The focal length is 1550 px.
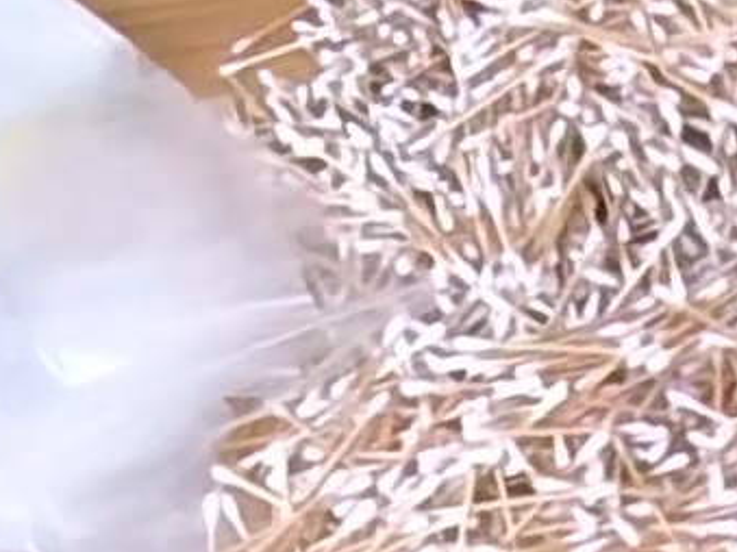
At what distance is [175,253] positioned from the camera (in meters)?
0.58

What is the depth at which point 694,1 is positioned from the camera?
0.59m

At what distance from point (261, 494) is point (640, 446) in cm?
12.8

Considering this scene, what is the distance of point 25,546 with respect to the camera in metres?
0.47

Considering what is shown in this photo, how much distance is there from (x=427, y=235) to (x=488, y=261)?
0.02m

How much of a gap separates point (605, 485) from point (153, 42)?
30.1 cm

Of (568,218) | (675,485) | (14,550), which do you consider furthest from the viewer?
(568,218)

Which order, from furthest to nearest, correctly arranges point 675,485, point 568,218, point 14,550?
point 568,218 → point 675,485 → point 14,550

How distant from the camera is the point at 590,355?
530 mm

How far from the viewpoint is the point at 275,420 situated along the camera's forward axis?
0.53 m

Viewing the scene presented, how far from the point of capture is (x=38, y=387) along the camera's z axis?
0.49 meters

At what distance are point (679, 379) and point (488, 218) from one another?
0.09m

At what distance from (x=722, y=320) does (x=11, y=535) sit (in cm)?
25.5

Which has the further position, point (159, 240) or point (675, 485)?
point (159, 240)

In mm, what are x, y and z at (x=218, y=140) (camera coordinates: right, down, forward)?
(-58, -53, 599)

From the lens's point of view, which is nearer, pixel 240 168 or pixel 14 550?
pixel 14 550

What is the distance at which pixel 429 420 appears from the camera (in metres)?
0.53

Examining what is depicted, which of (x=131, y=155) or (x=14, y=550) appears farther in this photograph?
(x=131, y=155)

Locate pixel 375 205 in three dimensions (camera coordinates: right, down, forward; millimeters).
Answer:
(2, -26, 580)

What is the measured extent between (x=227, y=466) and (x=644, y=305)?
0.16 metres

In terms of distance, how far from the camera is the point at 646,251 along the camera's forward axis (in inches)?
22.52

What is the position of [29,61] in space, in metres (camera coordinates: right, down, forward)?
(-0.134, -0.085, 0.605)

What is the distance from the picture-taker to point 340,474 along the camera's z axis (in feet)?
1.66
